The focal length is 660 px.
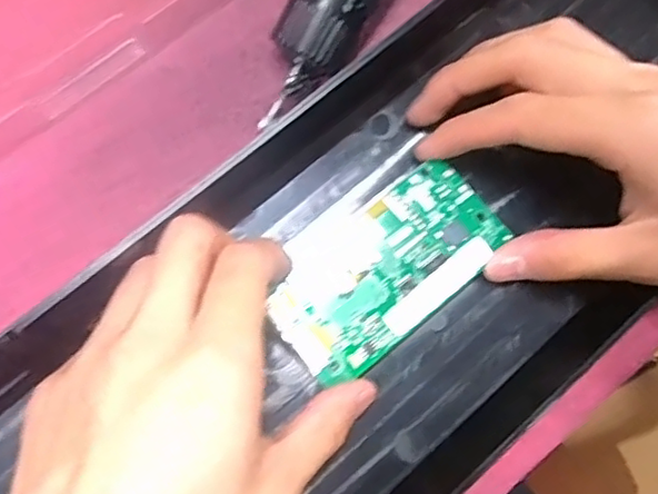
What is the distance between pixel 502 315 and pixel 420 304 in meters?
0.035

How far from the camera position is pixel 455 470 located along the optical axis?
273 millimetres

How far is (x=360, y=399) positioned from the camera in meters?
0.240

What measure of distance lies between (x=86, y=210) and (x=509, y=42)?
0.588 ft

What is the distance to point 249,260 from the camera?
214 millimetres

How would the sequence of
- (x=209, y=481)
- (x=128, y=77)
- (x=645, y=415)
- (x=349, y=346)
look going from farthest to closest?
(x=645, y=415) → (x=128, y=77) → (x=349, y=346) → (x=209, y=481)

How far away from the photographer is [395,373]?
0.254 metres

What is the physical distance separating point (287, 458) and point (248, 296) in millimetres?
52

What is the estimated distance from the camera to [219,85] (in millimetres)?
285

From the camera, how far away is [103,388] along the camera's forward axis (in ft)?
0.606

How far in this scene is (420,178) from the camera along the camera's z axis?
0.270 meters

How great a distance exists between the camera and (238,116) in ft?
0.926

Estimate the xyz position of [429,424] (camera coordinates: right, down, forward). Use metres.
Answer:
(0.039, 0.068, 0.256)

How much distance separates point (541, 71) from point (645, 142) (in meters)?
0.047

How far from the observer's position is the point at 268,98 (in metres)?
0.285

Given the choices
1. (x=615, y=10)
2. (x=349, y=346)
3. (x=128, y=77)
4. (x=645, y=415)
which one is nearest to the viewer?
(x=349, y=346)

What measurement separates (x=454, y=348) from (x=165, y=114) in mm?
154

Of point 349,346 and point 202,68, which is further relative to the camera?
point 202,68

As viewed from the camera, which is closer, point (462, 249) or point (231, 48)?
point (462, 249)

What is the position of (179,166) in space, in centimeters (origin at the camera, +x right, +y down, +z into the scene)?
(-6.2, -3.4, 27.5)

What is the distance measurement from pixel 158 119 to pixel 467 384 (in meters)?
0.167

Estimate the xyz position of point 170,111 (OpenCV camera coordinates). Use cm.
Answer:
(-6.8, -5.8, 28.0)

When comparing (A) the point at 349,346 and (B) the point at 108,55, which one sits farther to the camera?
(B) the point at 108,55
